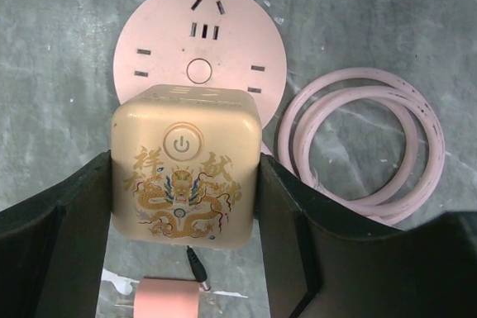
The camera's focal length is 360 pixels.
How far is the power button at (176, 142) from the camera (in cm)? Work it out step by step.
Real size ≈ 1.3 cm
Endpoints: (164, 142), (200, 142)
Size in the image = 200 − 164 = 36 px
Depth = focal length × real size ÷ size in the image = 360 × 1.3 ÷ 36 = 13.0 cm
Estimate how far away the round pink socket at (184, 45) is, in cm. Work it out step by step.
Real size ≈ 9.5 cm
Endpoints: (121, 35), (285, 62)
Size in the image = √((285 − 121)² + (62 − 35)²) = 166 px
Depth = focal length × real size ÷ size in the image = 360 × 9.5 ÷ 166 = 20.6 cm
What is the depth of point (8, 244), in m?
0.063
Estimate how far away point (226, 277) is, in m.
0.254
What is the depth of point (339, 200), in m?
0.241
